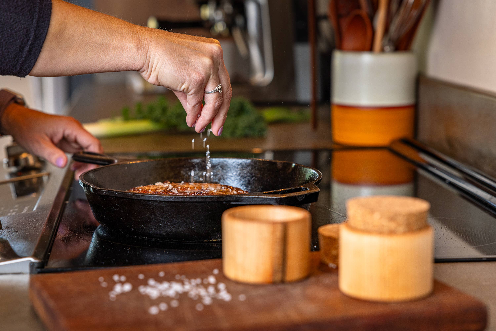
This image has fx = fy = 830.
Prompt: Please report the distance between the lens and the cork lid @ column 388, row 213. Round it. Write numbers in words.
Response: seventy centimetres

Prompt: Is the wooden spoon @ column 357, row 32 nearer the camera than the cast iron skillet, or is it the reverse?
Response: the cast iron skillet

Prompt: I need to know: is the sizzling patty nearer the camera than the wooden container with cork top is?
Response: no

Prompt: Which is nearer to us in this shot, the spot at column 296, row 248 or the spot at column 26, row 56?
Response: the spot at column 296, row 248

